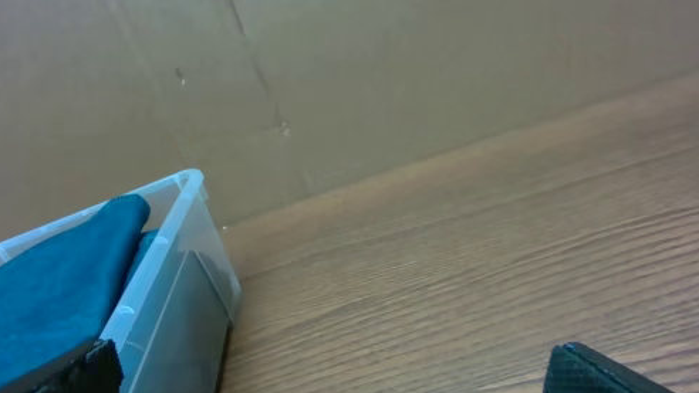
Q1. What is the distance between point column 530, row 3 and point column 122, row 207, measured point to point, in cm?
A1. Between point column 530, row 3 and point column 122, row 207, the distance is 51.3 centimeters.

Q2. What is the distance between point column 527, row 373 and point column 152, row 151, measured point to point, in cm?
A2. Between point column 527, row 373 and point column 152, row 151, the distance is 54.0 centimeters.

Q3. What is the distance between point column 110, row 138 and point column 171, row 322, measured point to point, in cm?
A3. Between point column 110, row 138 and point column 171, row 322, the distance is 40.5 centimeters.

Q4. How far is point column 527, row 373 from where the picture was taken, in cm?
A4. Relative to the camera, point column 527, row 373 sits at a depth of 29.2 centimeters.

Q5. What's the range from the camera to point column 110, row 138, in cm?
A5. In this image, the depth of point column 110, row 138 is roughly 61.9 centimeters.

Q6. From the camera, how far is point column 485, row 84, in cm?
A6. The camera sees point column 485, row 84 at a depth of 59.4 centimeters.

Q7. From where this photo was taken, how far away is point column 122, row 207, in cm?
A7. Point column 122, row 207 sits 44.3 centimeters from the camera.

